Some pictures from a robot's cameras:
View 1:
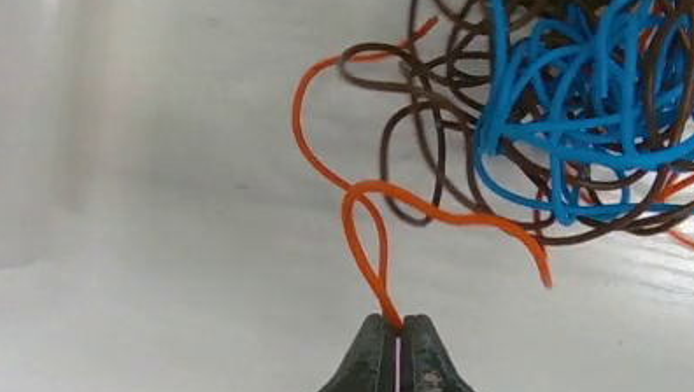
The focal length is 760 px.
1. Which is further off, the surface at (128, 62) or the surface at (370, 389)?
The surface at (128, 62) is more distant.
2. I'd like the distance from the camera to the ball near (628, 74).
Its depth is about 142 mm.
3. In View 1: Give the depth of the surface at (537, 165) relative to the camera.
174 mm.
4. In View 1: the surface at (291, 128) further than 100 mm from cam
Yes
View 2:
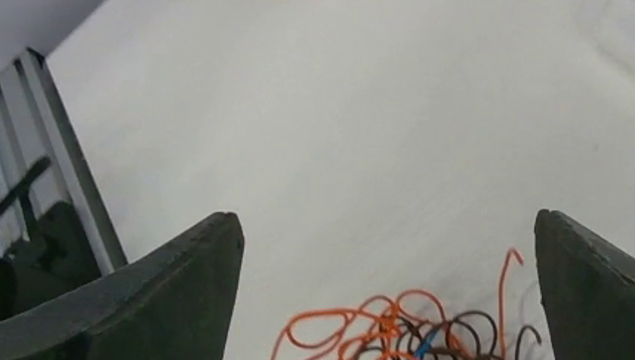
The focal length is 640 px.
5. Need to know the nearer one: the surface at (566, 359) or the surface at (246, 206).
The surface at (566, 359) is in front.
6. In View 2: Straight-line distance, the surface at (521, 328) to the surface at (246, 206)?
I get 196 mm.
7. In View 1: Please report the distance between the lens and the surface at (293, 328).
I'd estimate 216 mm.
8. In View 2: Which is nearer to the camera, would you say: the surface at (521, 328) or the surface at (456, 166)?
I'd say the surface at (521, 328).
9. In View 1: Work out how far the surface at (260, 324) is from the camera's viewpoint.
Roughly 218 mm from the viewpoint.
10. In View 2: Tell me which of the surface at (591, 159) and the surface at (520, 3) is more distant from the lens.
My answer is the surface at (520, 3).
